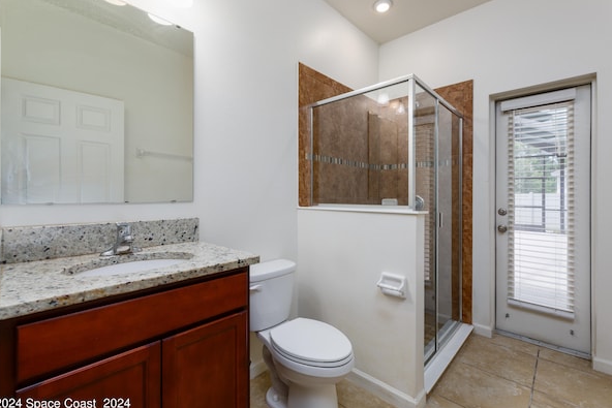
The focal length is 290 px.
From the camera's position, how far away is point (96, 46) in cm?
132

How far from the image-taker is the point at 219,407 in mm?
1101

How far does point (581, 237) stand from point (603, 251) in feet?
0.70

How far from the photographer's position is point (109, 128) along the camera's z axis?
1.36 metres

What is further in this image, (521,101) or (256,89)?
(521,101)

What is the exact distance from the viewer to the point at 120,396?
2.90 feet

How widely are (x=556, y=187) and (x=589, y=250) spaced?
488 millimetres

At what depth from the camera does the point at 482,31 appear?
7.67 feet

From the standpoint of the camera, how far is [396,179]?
1885mm

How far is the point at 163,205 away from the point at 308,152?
1.09 metres

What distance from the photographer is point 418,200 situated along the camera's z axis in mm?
1677

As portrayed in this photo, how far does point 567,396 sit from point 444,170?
151 centimetres

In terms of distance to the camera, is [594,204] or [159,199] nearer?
[159,199]

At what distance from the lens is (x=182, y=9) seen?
1546mm

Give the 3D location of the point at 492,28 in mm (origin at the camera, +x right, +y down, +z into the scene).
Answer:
(1499, -1410, 2286)

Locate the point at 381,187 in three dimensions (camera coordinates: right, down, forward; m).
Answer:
(0.53, -0.12, 2.02)

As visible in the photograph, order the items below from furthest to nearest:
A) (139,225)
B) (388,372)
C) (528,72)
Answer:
(528,72), (388,372), (139,225)

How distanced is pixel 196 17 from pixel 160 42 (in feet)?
0.88

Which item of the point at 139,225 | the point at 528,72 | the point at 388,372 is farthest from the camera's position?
the point at 528,72

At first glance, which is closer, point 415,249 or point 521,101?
point 415,249

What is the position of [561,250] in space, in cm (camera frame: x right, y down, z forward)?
(191, 35, 212)

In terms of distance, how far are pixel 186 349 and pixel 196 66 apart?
4.57 feet

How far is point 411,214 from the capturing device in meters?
1.55
